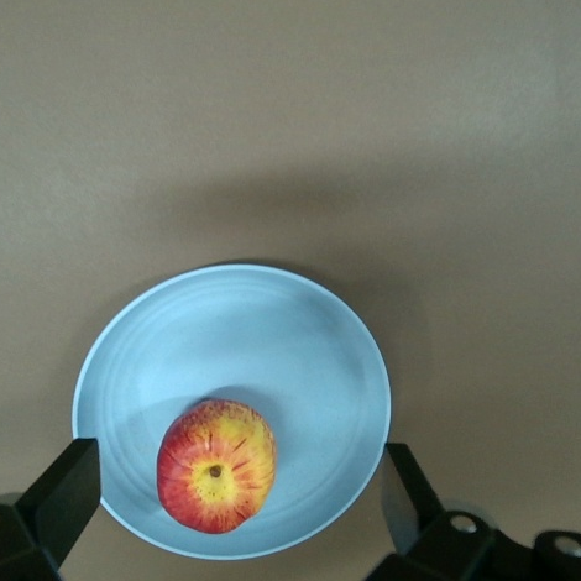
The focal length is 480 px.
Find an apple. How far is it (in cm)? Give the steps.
Location: (216, 454)
Endpoints: (216, 399), (216, 533)
Size in pixels = 533 - 399 = 134 px
True size ≈ 7.4 cm
Distance = focal length × true size / size in pixels = 480 × 7.4 / 134 = 26.5 cm
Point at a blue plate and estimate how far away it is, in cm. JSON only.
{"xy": [258, 336], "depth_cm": 31.3}
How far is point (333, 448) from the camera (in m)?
0.329
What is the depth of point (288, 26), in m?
0.283
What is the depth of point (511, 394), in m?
0.349
